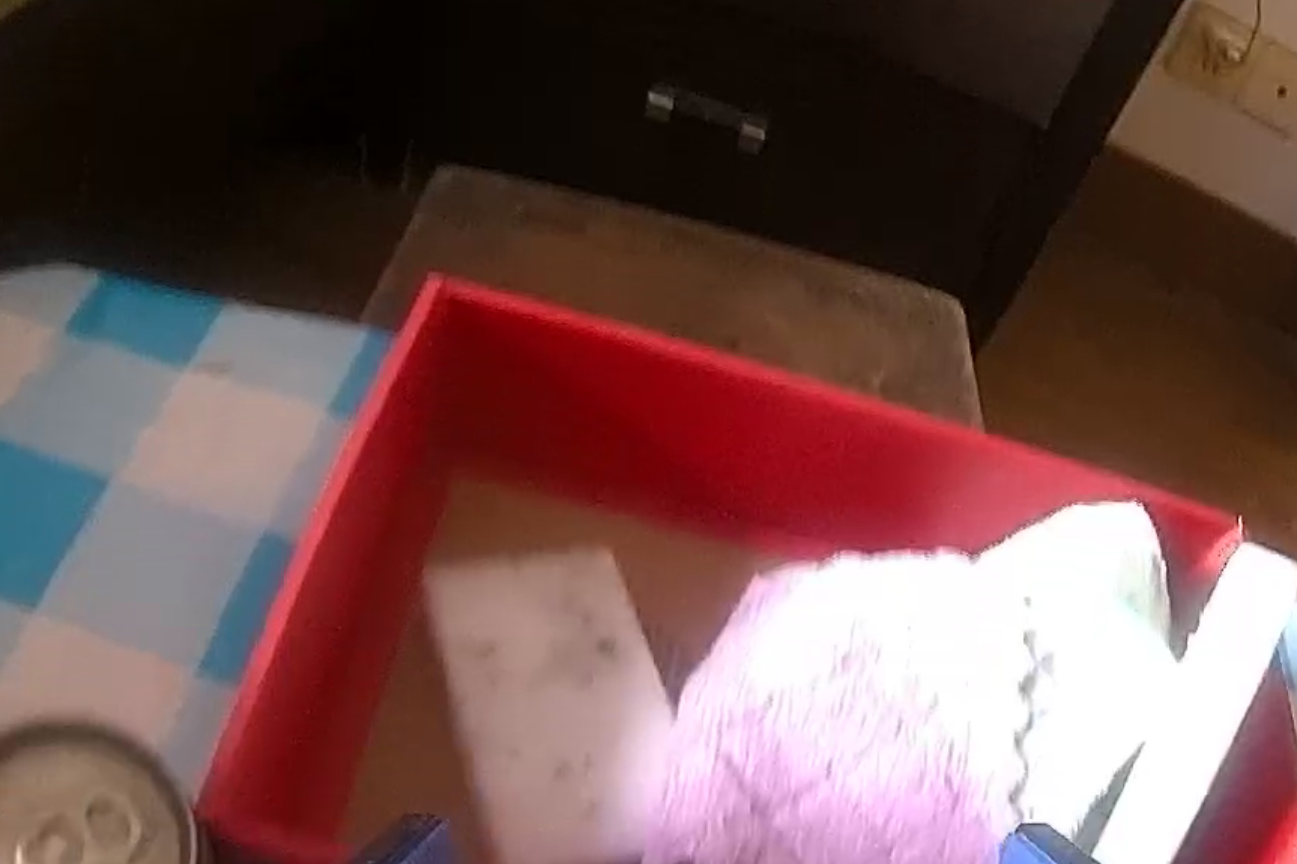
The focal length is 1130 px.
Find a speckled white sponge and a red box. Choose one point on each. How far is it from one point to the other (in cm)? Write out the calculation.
Speckled white sponge: pixel (541, 697), depth ≈ 29.2 cm
Red box: pixel (379, 547), depth ≈ 29.5 cm
Difference in the image plane ≈ 6.1 cm
Depth difference = 29.5 - 29.2 = 0.3 cm
Total distance = √(difference in the image plane² + depth difference²) = √(6.1² + 0.3²) = 6.1 cm
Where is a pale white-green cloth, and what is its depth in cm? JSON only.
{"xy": [1082, 577], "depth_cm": 30.8}
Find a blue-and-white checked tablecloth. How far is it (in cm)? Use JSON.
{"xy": [107, 471], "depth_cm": 31.1}
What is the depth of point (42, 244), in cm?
43.6
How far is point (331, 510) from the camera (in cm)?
25.0
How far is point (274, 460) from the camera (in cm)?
33.6
